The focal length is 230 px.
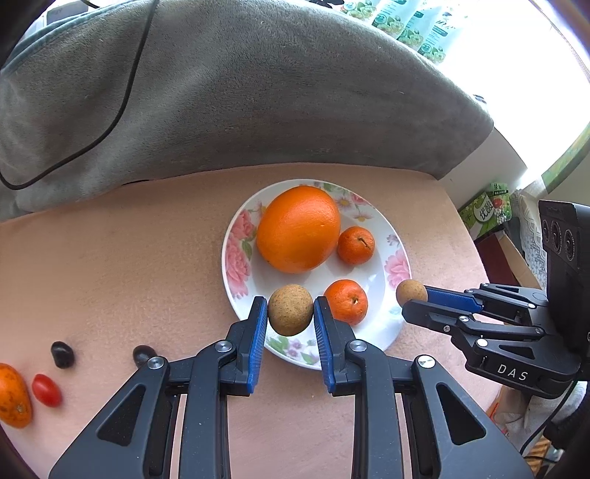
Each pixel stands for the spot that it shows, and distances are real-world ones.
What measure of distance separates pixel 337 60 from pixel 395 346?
0.889 ft

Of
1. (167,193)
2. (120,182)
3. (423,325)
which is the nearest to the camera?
(423,325)

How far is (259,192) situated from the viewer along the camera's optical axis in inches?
7.98

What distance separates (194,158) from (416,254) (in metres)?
0.284

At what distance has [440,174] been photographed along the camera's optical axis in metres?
0.368

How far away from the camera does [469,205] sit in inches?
23.29

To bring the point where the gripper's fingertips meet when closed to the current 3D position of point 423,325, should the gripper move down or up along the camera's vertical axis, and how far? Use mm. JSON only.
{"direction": "down", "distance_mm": 24}

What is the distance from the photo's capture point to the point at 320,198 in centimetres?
17.2

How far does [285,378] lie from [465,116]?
403 mm

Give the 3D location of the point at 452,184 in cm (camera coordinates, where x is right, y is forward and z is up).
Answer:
(40.8, 45.4, 15.1)

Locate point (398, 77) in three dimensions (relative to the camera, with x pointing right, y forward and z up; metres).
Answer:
(0.106, 0.159, 0.165)

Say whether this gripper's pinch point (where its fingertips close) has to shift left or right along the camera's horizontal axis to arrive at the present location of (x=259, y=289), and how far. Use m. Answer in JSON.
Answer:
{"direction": "left", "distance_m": 0.025}

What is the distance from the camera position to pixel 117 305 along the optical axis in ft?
0.485

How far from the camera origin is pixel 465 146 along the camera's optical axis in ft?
0.930

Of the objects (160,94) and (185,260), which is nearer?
(160,94)

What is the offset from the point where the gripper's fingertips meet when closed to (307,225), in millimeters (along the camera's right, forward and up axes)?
(12, 31, 49)

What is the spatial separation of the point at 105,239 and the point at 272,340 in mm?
182

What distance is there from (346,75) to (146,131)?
0.561 feet

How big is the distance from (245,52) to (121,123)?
4.47 inches

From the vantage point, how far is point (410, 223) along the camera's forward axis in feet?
0.948

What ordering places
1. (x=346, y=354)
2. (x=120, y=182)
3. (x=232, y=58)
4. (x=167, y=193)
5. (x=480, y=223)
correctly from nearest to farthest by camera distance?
(x=346, y=354) < (x=232, y=58) < (x=120, y=182) < (x=167, y=193) < (x=480, y=223)

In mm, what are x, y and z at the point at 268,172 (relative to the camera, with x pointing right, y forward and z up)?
(-25, 244, 80)

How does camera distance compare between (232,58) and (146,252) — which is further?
(146,252)

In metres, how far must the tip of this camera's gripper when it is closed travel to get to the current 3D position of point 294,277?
0.071

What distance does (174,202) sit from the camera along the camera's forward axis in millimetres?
203

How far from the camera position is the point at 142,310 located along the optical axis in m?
0.154
